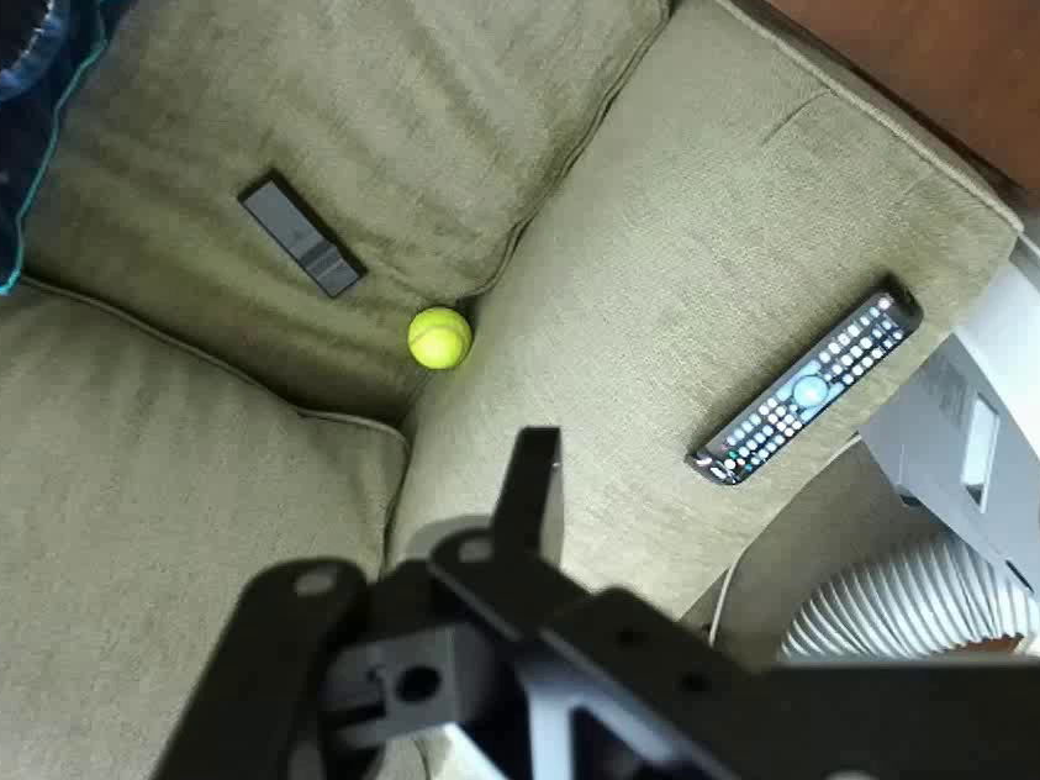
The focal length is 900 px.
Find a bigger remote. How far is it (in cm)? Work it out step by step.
Pixel: (882, 321)
Opposite edges: (707, 478), (910, 296)
Size in the image = √((910 - 707)² + (478 - 296)²) = 273 px
True size ≈ 20.9 cm
Depth = focal length · true size / size in the image = 900 · 20.9 / 273 = 68.9 cm
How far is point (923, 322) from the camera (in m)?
0.708
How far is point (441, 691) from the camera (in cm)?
11.5
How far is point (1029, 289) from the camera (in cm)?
76.3
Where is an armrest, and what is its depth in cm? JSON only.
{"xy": [761, 191], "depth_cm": 68.9}
